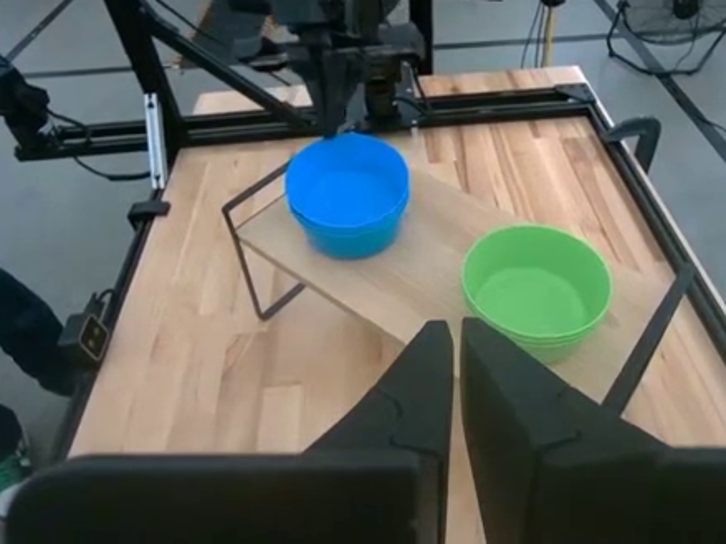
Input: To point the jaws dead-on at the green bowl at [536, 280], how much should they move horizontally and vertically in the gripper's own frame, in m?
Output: right 0.105 and down 0.138
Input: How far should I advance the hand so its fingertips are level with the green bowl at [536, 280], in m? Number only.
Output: 0.343
